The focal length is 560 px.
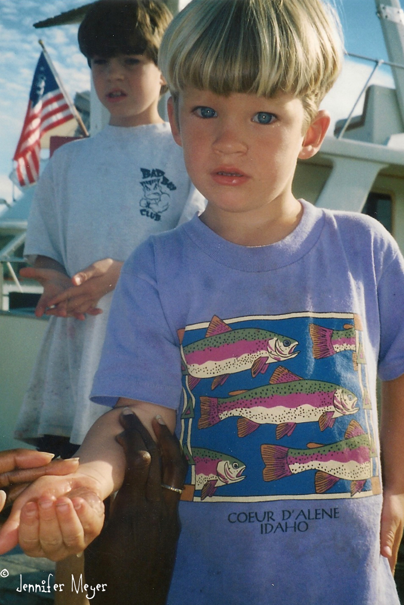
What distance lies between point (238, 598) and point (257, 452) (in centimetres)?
15

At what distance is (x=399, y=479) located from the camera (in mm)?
688

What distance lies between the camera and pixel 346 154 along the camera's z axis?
2.08m

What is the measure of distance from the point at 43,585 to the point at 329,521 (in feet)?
3.38

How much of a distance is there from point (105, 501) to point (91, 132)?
0.97 metres

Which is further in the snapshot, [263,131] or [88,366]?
[88,366]

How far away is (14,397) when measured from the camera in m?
1.55

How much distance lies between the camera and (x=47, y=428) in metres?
1.05

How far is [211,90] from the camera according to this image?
600 mm

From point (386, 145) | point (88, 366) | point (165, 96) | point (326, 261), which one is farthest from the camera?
point (386, 145)

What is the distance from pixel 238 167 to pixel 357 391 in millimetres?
283

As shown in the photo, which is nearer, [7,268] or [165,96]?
[165,96]

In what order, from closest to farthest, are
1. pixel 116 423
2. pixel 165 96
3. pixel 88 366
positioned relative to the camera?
pixel 116 423, pixel 88 366, pixel 165 96

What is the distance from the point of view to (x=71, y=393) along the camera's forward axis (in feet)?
3.43

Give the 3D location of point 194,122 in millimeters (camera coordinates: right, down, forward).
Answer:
(-9, -197, 611)

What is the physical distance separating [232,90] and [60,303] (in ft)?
1.69

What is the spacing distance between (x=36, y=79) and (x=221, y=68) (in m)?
0.78

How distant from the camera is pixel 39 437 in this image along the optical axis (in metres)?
1.09

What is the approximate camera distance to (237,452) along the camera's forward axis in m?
0.60

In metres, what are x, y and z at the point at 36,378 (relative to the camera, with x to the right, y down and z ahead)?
(-0.33, 0.15, 1.11)

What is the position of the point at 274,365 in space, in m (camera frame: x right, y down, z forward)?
(0.08, 0.07, 0.61)

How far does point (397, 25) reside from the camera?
4.55 feet

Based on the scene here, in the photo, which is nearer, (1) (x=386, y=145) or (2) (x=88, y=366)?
(2) (x=88, y=366)
